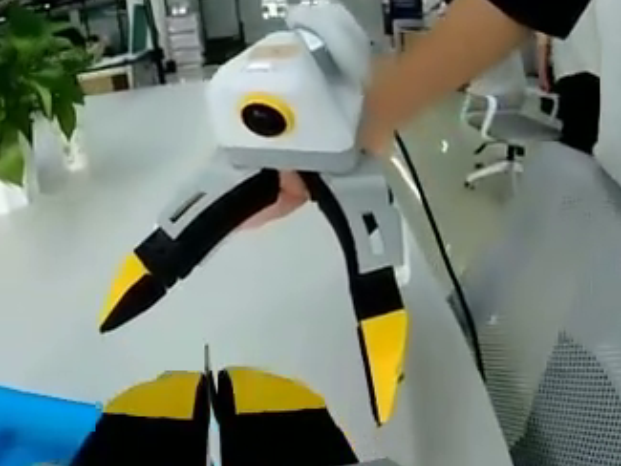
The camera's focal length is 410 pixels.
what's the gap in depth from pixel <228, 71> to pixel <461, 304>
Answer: 16.9 centimetres
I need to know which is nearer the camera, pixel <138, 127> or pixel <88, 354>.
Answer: pixel <88, 354>
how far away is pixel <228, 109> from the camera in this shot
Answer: 18.7 centimetres
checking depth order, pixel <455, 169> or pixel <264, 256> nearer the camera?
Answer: pixel <264, 256>
